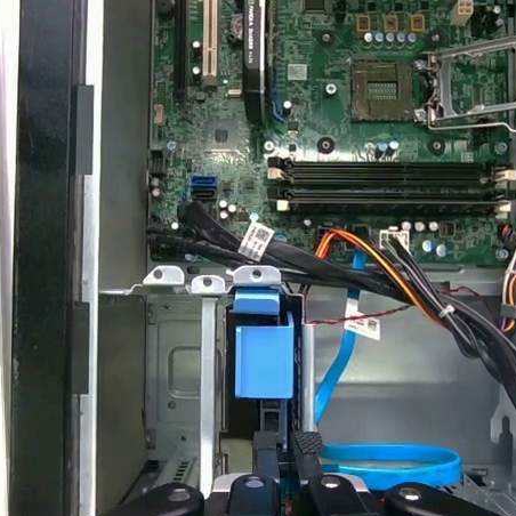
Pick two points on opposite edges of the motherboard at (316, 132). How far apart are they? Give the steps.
Physical size ≈ 24.1 cm
Opposite edges: (151, 132), (509, 132)
Size in the image = 509 - 151 = 358 px
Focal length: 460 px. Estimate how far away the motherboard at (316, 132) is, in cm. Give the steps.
Depth = focal length · physical size / size in the image = 460 · 24.1 / 358 = 31.0 cm
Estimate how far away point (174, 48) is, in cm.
30.9
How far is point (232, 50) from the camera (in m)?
0.31
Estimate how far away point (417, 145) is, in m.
0.30
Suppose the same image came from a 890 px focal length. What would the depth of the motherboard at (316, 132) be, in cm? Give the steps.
Depth = focal length · physical size / size in the image = 890 · 24.1 / 358 = 59.9 cm
